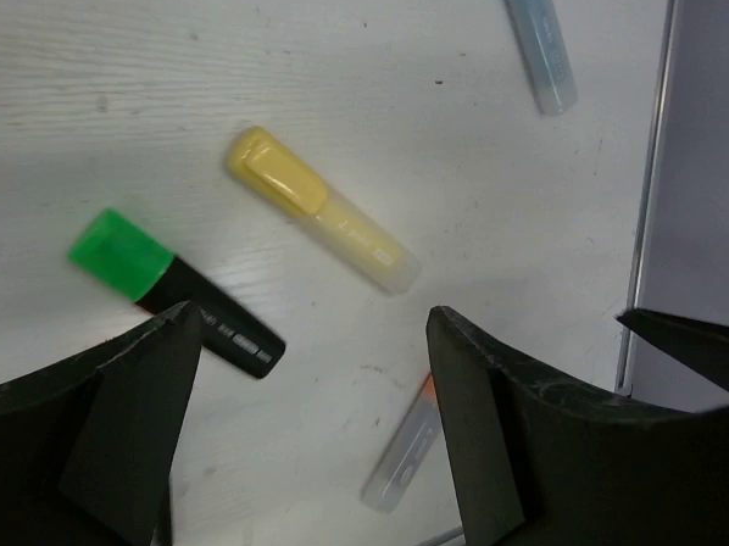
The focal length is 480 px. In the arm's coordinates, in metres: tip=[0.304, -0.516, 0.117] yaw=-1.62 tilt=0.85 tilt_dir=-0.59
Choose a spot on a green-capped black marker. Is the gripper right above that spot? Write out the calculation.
Green-capped black marker: at (174, 291)
Where the gripper would land: (226, 267)
Gap right in the image ≈ -0.027 m
Gap up in the image ≈ -0.005 m
Image right, in the arm's axes = (cos(yaw), sin(yaw)) = (cos(-1.62), sin(-1.62)) = (-0.049, -0.999)
Image up, in the arm's axes = (-sin(yaw), cos(yaw)) = (0.999, -0.049)
Move = gap right × image right + gap up × image up = -0.027 × (-0.049, -0.999) + (-0.005) × (0.999, -0.049) = (-0.004, 0.027) m
Goal = tip + move = (0.304, -0.516) + (-0.004, 0.027) = (0.300, -0.489) m
Distance to move = √((-0.004)² + 0.027²) = 0.027 m
Lined up (within 0.02 m)? 0.027 ≥ 0.02, so no
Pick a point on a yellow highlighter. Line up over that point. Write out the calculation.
Yellow highlighter: at (321, 209)
Where the gripper would land: (226, 267)
Gap right in the image ≈ 0.041 m
Gap up in the image ≈ 0.027 m
Image right, in the arm's axes = (cos(yaw), sin(yaw)) = (cos(-1.62), sin(-1.62)) = (-0.049, -0.999)
Image up, in the arm's axes = (-sin(yaw), cos(yaw)) = (0.999, -0.049)
Move = gap right × image right + gap up × image up = 0.041 × (-0.049, -0.999) + 0.027 × (0.999, -0.049) = (0.025, -0.042) m
Goal = tip + move = (0.304, -0.516) + (0.025, -0.042) = (0.329, -0.558) m
Distance to move = √(0.025² + (-0.042)²) = 0.049 m
Lined up before the move (within 0.02 m)? 0.049 ≥ 0.02, so no
